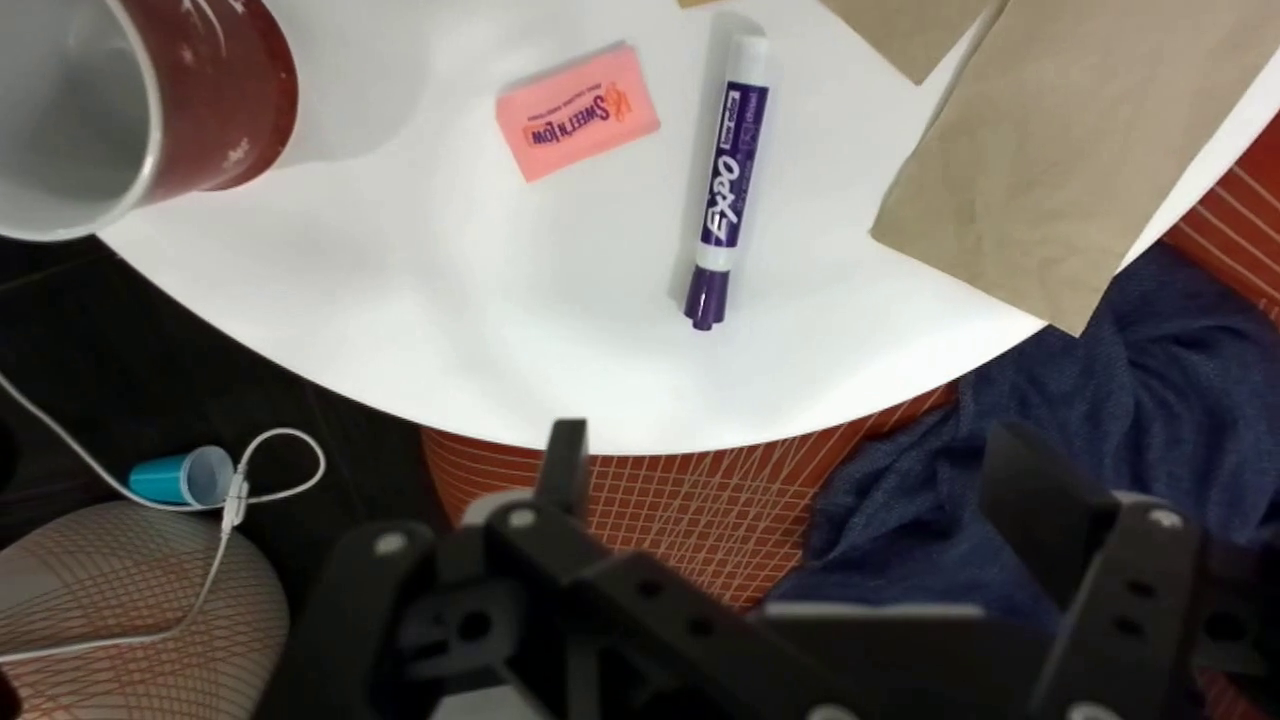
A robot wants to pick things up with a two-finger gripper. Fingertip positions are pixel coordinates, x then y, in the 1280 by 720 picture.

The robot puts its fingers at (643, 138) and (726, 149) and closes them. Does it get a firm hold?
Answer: No

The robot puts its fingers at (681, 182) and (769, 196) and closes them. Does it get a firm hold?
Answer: Yes

